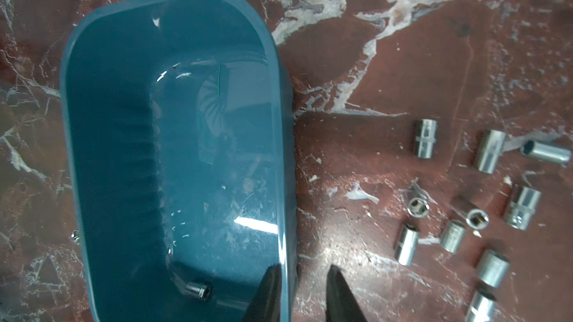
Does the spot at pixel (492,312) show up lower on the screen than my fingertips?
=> Yes.
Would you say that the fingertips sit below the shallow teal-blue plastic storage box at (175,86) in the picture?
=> Yes.
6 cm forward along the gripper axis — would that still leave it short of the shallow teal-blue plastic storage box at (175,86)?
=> yes
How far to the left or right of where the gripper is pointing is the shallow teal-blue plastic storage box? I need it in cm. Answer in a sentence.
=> It comes to 11.8 cm to the left.
